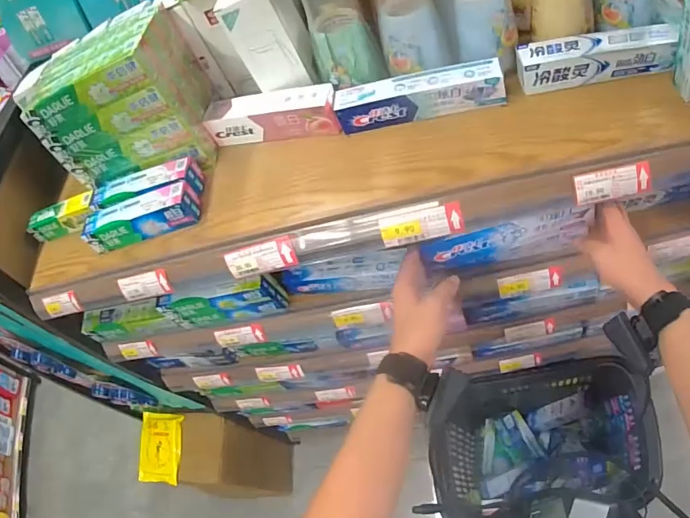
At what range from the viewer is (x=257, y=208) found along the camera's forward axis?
620 millimetres

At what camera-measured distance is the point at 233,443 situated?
1.421 meters

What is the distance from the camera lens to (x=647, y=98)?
0.503 m

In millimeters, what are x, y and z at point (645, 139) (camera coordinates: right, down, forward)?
(341, -137, 472)

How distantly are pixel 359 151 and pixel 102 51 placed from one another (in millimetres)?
382

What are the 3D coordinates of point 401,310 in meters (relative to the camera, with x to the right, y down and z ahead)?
(0.062, 0.057, 0.537)

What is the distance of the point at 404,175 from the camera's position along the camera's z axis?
0.573 m

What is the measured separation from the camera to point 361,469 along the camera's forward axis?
0.414 m

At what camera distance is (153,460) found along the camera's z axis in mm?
1302

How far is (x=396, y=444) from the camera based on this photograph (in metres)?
0.447

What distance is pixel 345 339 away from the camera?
90.9cm

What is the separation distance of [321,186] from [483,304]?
0.352 m

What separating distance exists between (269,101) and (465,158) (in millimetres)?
278

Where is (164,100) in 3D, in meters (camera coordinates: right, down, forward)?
(-0.243, -0.197, 0.583)

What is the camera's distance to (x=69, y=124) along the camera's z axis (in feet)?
1.973
